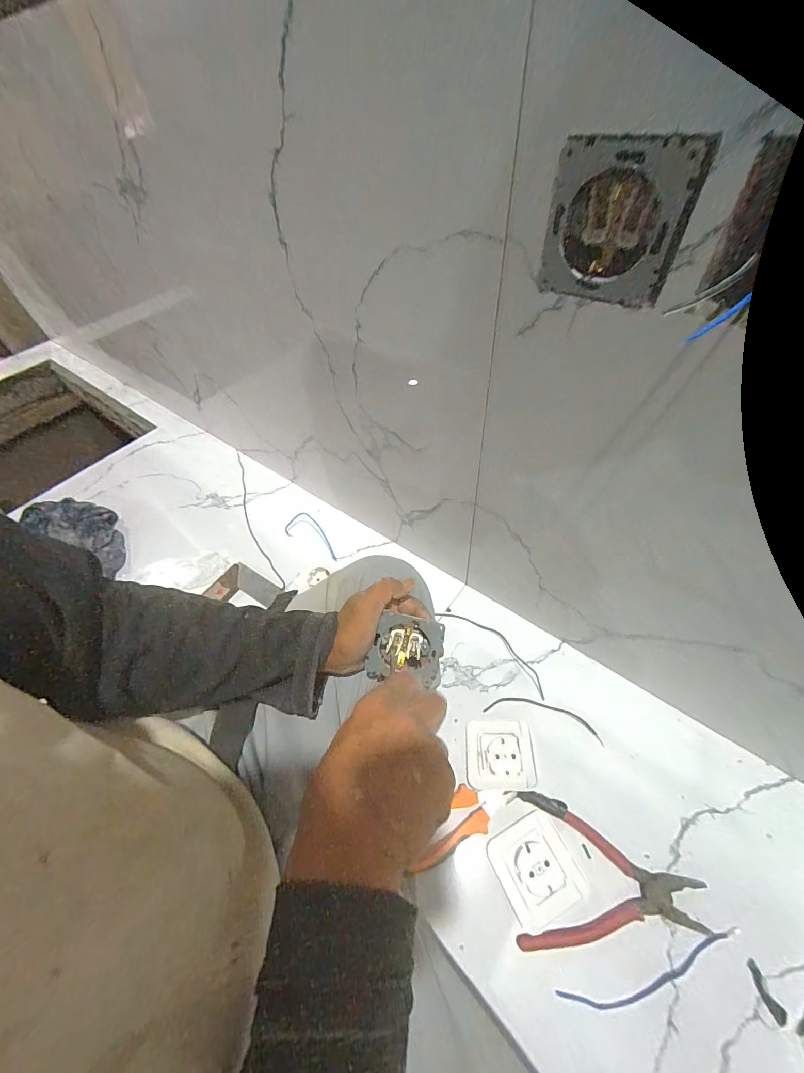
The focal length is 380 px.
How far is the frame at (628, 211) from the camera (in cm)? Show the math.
Opposite edges: (540, 290), (720, 133)
Physical size ≈ 13.7 cm
Size in pixels = √((720 - 540)² + (290 - 133)²) = 239 px
Depth = focal length × physical size / size in pixels = 380 × 13.7 / 239 = 21.8 cm
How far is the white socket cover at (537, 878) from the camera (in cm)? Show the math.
Opposite edges: (511, 825), (561, 916)
Physical size ≈ 10.8 cm
Size in pixels = √((561 - 511)² + (916 - 825)²) = 104 px
Depth = focal length × physical size / size in pixels = 380 × 10.8 / 104 = 39.5 cm
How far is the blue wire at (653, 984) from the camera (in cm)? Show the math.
Opposite edges: (559, 999), (733, 933)
Physical size ≈ 17.3 cm
Size in pixels = √((733 - 559)² + (999 - 933)²) = 186 px
Depth = focal length × physical size / size in pixels = 380 × 17.3 / 186 = 35.3 cm
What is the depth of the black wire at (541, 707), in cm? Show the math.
Opposite edges: (482, 710), (604, 743)
Physical size ≈ 16.4 cm
Size in pixels = √((604 - 482)² + (743 - 710)²) = 126 px
Depth = focal length × physical size / size in pixels = 380 × 16.4 / 126 = 49.5 cm
